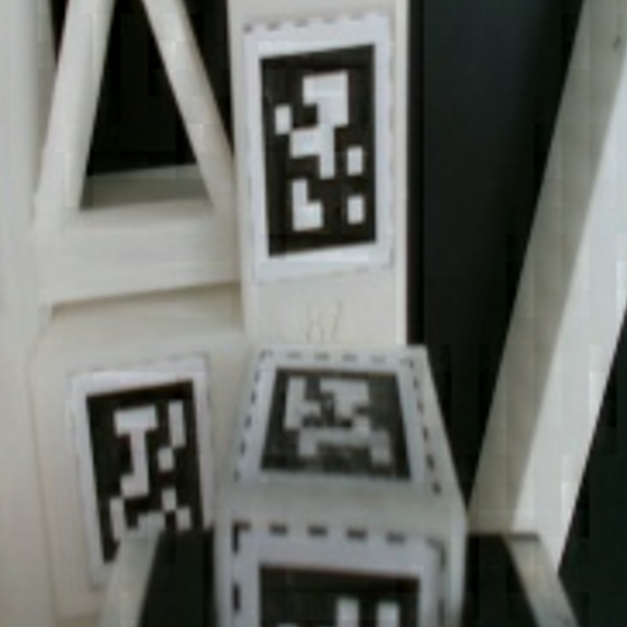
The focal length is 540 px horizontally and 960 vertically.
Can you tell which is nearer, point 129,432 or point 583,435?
point 129,432

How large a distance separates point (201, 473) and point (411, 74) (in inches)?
4.91

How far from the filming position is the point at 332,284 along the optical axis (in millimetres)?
97

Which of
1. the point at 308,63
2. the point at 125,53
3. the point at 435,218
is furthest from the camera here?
the point at 435,218

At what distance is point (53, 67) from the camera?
10.9 cm

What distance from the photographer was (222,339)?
98 mm

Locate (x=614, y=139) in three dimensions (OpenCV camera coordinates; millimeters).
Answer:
(95, -31, 175)

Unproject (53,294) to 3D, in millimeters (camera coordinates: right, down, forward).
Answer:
(-48, -2, 100)

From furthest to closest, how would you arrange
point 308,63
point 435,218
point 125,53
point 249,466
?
point 435,218, point 125,53, point 308,63, point 249,466

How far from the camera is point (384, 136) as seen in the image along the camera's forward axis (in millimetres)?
93

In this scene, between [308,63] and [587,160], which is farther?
[587,160]

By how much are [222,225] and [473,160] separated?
12.6 cm

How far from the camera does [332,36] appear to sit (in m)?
0.089

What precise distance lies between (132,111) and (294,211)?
11.3 centimetres

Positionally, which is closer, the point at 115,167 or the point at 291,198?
the point at 291,198

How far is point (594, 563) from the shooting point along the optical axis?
0.237 m

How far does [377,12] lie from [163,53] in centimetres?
3.8

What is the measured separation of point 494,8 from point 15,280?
0.162 metres

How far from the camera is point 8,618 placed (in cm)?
10.3

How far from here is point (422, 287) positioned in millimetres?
207

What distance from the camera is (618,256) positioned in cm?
18.0

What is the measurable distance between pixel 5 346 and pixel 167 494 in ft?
0.104

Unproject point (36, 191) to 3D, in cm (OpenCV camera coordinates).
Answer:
(-5.1, -1.3, 9.8)
